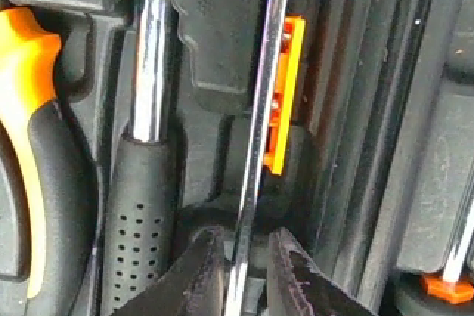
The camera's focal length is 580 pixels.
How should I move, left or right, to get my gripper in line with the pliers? left
